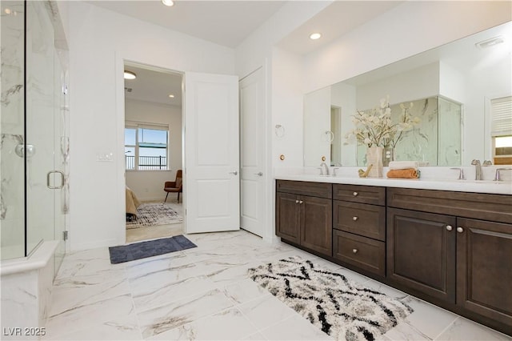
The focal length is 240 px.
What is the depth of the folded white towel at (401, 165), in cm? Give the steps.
Endpoints: (388, 165), (417, 164)
True size ~ 26.0 cm
Size in the image = sqrt((417 - 388)**2 + (165 - 164)**2) = 29 px
Distance = focal length * true size / size in the image = 240 * 26.0 / 29 = 215.2 cm
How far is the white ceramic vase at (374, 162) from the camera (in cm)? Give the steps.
Endpoints: (375, 146), (374, 178)
True size ~ 30.5 cm
Size in the image = sqrt((375 - 374)**2 + (178 - 146)**2) = 32 px
Distance = focal length * true size / size in the image = 240 * 30.5 / 32 = 228.8 cm
